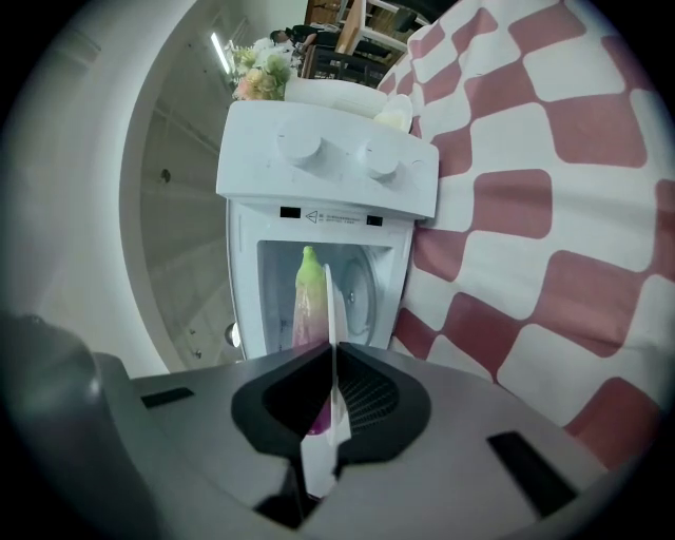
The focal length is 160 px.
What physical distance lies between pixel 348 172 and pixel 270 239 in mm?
108

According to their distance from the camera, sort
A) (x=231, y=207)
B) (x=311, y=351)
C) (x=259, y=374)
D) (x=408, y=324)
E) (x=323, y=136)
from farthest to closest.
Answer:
(x=408, y=324) → (x=231, y=207) → (x=323, y=136) → (x=311, y=351) → (x=259, y=374)

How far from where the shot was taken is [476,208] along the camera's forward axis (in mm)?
136

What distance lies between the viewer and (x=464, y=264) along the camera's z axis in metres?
0.155

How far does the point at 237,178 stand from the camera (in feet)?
0.375

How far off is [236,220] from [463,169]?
0.874ft

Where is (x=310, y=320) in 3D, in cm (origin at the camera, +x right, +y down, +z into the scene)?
(-2.2, 4.2, 12.0)

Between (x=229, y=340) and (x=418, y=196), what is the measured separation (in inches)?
136.32

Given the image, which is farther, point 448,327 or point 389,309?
point 389,309

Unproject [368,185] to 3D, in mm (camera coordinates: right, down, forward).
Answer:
(29, -81, 146)

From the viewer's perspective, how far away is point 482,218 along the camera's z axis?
0.428 feet

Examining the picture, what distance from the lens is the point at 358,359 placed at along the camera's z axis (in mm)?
82

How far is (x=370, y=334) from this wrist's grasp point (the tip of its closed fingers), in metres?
0.190

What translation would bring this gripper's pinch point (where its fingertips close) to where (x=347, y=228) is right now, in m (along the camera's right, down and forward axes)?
(0.017, -0.099, 0.079)

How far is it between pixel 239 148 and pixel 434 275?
0.264 m

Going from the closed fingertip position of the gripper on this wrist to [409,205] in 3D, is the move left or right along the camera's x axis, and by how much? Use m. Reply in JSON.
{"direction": "right", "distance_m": 0.087}

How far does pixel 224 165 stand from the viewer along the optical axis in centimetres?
10.7

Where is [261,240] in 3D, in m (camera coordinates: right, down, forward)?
(-0.089, -0.030, 0.170)

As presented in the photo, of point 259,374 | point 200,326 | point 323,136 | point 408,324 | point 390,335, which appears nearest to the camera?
point 259,374

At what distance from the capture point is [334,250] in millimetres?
450

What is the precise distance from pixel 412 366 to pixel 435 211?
0.183 meters

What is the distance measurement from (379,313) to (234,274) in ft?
0.708

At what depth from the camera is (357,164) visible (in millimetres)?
137

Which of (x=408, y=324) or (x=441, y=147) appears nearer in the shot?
(x=441, y=147)

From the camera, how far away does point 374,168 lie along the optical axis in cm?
13.2

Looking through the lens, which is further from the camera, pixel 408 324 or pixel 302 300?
pixel 408 324

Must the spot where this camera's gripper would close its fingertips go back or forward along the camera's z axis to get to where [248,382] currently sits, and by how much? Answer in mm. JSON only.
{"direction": "back", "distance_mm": 53}
